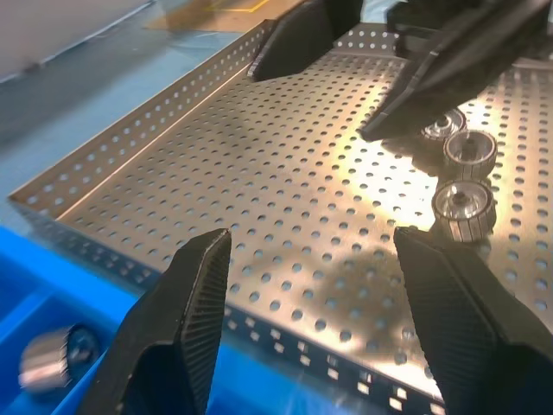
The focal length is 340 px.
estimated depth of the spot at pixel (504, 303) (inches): 2.5
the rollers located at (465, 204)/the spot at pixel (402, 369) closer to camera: spot at pixel (402, 369)
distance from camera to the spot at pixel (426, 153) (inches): 10.9
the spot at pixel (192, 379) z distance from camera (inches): 2.6
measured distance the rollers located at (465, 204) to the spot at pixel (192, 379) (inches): 7.9
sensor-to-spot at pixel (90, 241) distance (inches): 8.4
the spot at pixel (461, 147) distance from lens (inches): 9.9
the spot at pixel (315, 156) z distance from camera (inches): 11.7
